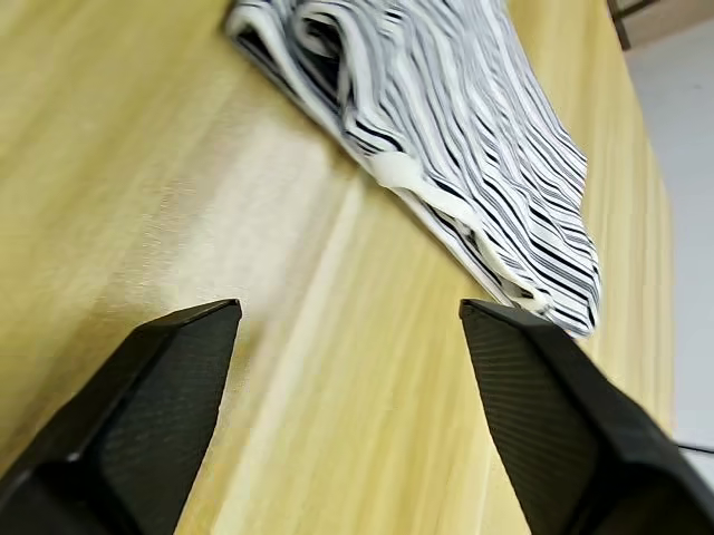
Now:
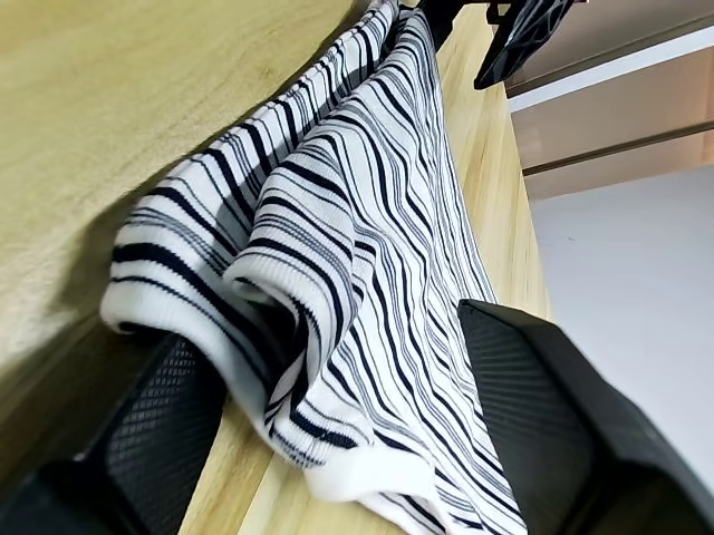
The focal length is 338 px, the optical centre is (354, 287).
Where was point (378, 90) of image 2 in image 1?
out of view
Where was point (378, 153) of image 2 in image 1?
out of view
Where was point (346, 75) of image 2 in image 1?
out of view
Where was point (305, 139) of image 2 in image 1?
out of view
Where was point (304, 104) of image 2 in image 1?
out of view
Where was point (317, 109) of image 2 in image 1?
out of view
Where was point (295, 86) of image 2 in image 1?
out of view
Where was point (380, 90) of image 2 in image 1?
out of view
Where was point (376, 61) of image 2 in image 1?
out of view
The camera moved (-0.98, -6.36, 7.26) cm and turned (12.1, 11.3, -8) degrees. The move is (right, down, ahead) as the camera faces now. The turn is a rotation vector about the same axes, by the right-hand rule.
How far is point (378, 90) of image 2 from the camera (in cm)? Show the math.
Same point in image 1: out of view, so can't triangulate
Depth ≈ 14.8 cm
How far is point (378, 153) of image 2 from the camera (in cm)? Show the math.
Same point in image 1: out of view, so can't triangulate
Depth ≈ 14.0 cm
